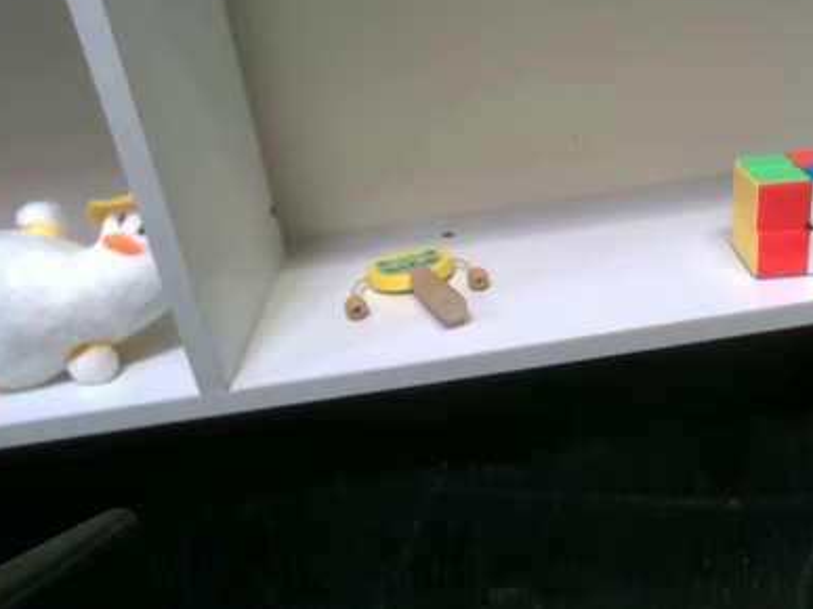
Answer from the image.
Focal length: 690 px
How far into the scene is the white duck plush at <30, 301>, counting from the camera in mm?
303 mm
How far into the scene is the small rattle drum at <412, 278>, counting from the camera in mm?
371 mm
How far into the scene is the colour cube at <799, 215>, counting from the camera in mm?
326 mm
